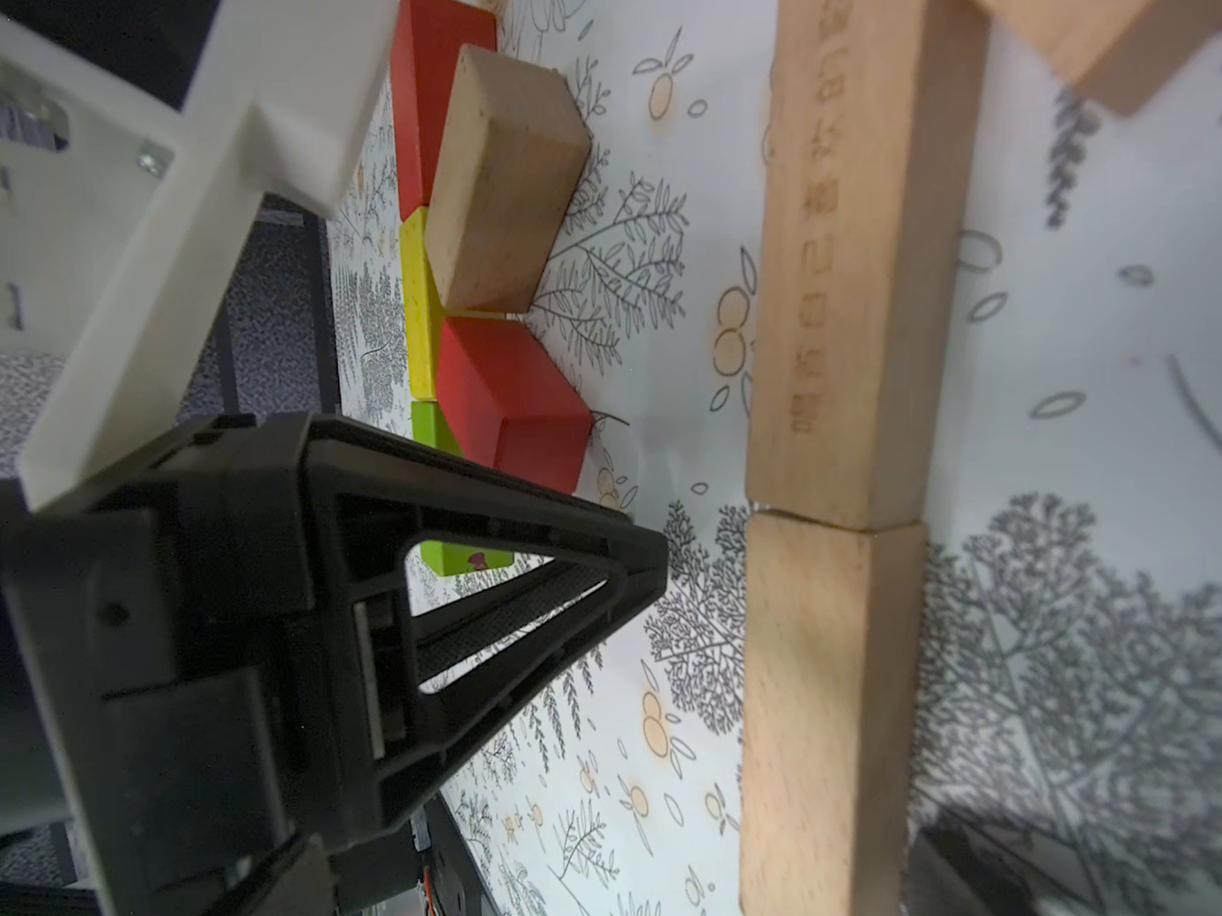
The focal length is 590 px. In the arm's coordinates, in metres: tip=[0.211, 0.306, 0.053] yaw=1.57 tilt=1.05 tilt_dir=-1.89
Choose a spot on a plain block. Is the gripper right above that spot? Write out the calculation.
Plain block: at (825, 769)
Spot straight below the gripper: (748, 801)
Gap right in the picture ≈ 0.016 m
Gap up in the picture ≈ 0.015 m
Picture right, in the arm's axes = (cos(yaw), sin(yaw)) = (cos(1.57), sin(1.57)) = (0.001, 1.000)
Picture up, in the arm's axes = (-sin(yaw), cos(yaw)) = (-1.000, 0.001)
Move = gap right · picture right + gap up · picture up = 0.016 · (0.001, 1.000) + 0.015 · (-1.000, 0.001) = (-0.015, 0.016) m
Goal = tip + move = (0.211, 0.306) + (-0.015, 0.016) = (0.196, 0.322) m
Distance to move = √((-0.015)² + 0.016²) = 0.022 m
Lined up (within 0.02 m)? 0.022 ≥ 0.02, so no
